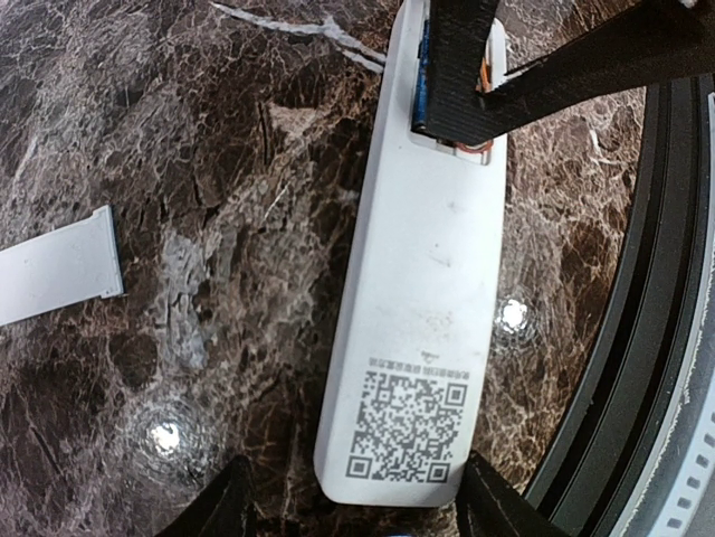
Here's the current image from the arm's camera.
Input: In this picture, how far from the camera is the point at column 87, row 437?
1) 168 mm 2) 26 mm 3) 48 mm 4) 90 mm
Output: 4
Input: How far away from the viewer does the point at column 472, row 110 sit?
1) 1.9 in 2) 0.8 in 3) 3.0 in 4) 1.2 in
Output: 3
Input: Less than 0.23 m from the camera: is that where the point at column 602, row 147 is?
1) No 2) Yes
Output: 2
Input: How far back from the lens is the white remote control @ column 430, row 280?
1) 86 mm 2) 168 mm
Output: 1
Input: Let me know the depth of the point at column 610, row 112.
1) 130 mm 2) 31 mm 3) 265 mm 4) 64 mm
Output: 1
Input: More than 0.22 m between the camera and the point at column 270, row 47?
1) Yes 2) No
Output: 2
